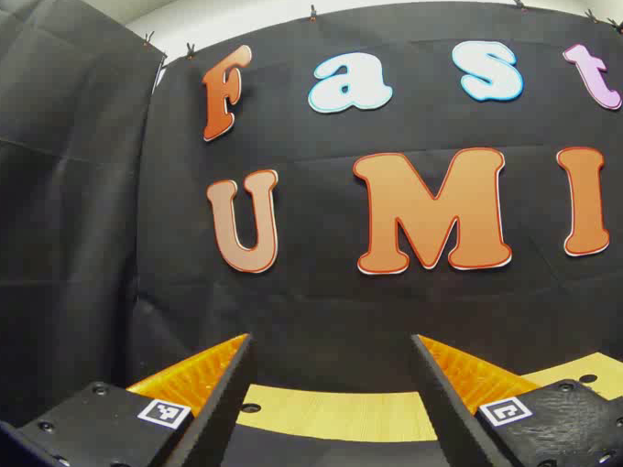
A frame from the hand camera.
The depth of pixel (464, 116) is 619 millimetres.
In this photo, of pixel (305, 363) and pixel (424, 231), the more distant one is pixel (305, 363).
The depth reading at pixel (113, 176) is 846 millimetres.
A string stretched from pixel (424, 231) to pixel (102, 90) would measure 1207 millimetres.
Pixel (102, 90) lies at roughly 749 millimetres from the camera.
